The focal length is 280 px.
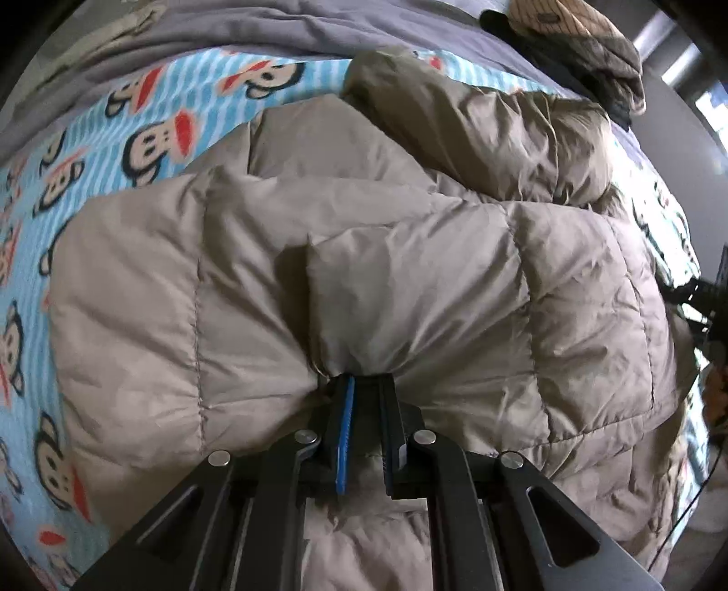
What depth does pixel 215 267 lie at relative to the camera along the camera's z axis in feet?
0.339

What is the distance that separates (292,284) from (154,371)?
0.073 m

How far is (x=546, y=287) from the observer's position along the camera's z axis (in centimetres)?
11.3

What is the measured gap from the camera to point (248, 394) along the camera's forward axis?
0.104 metres

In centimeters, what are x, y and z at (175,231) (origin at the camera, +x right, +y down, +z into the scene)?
(-8.5, -3.5, 10.1)

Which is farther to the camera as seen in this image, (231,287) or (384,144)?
(384,144)

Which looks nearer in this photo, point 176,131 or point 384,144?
point 384,144

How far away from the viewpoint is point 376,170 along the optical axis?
12.5 cm

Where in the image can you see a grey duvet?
[273, 27]

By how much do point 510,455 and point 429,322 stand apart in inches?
2.29

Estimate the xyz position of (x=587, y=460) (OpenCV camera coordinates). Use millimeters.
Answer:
(118, 80, 100)

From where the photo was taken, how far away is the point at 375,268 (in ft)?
0.332

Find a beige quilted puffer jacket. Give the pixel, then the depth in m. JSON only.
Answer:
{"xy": [410, 273], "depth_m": 0.103}

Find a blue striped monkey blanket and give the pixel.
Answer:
[136, 136]

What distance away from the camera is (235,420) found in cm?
10.2

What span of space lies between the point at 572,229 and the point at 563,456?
0.395ft

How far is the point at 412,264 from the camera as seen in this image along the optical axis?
0.103m

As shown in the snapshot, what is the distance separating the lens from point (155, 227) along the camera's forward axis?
3.81 inches

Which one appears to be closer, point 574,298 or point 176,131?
point 574,298
